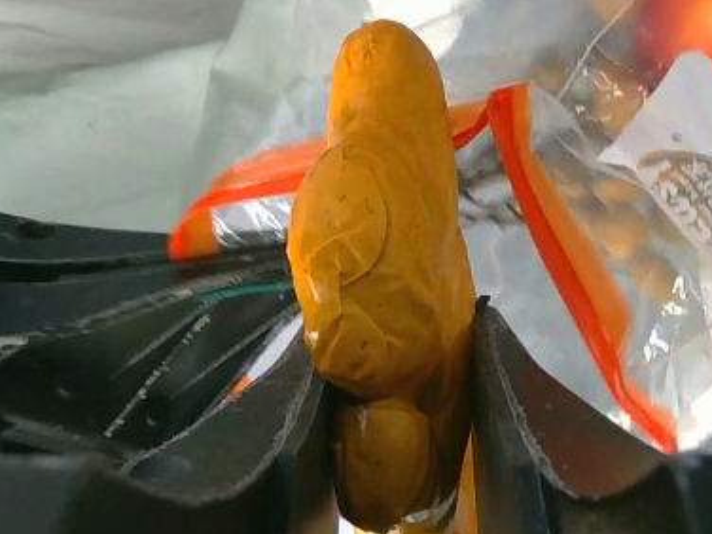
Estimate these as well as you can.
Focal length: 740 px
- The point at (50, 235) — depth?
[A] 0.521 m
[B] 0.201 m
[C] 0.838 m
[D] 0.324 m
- [B] 0.201 m
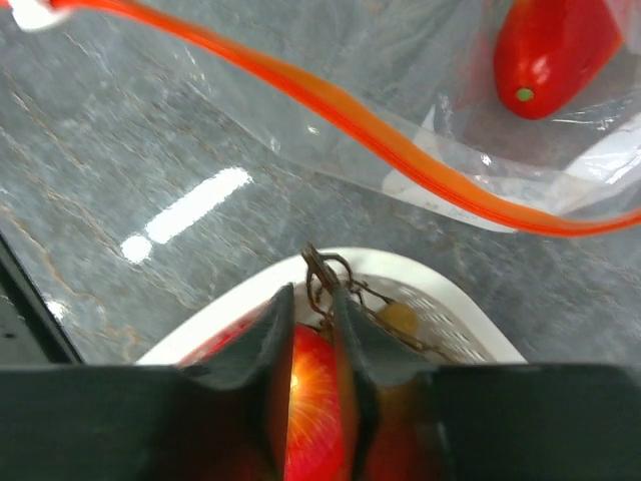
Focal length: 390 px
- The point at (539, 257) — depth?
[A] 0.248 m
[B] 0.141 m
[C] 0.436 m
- [A] 0.248 m
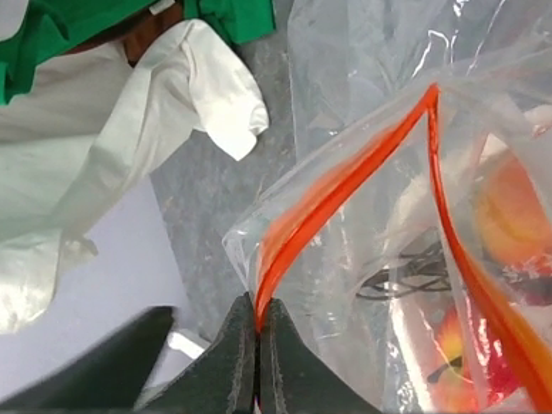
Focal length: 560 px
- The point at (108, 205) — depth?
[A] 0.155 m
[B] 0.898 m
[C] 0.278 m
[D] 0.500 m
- [D] 0.500 m
